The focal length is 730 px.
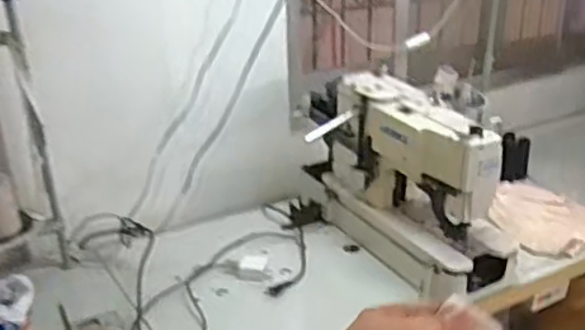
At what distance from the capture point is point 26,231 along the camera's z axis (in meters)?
1.530

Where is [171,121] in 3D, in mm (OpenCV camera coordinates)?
(-253, -89, 1667)

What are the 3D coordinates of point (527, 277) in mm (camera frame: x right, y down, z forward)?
(498, 237, 1485)

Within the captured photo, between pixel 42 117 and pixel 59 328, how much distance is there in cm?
40.3

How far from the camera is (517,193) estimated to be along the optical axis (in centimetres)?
175.7

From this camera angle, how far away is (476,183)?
1.344 m

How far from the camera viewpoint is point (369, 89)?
1.564 metres

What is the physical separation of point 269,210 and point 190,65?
0.385 meters

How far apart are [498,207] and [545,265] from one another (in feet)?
0.685

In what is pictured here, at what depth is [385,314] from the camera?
0.476 metres

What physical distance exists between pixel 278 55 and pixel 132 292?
2.451 feet

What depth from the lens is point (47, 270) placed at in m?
1.561

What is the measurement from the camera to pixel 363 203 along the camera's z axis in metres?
1.650

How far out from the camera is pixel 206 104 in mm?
1645

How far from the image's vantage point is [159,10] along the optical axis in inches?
64.09

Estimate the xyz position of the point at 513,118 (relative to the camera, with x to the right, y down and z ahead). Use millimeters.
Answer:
(866, -183, 2807)

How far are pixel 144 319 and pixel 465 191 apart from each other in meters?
0.651

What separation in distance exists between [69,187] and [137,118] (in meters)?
0.205
